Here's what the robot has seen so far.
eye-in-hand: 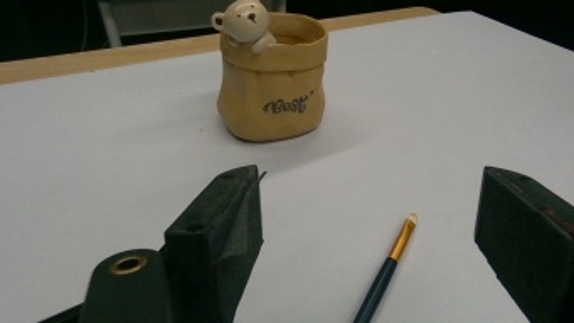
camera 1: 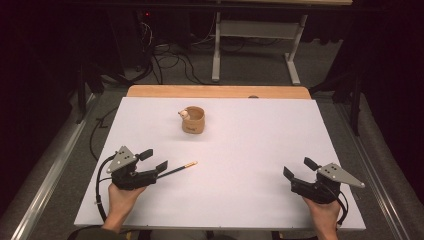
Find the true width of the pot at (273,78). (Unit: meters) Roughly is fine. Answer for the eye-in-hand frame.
Approx. 0.07 meters
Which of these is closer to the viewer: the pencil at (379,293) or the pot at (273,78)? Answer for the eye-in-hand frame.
The pencil
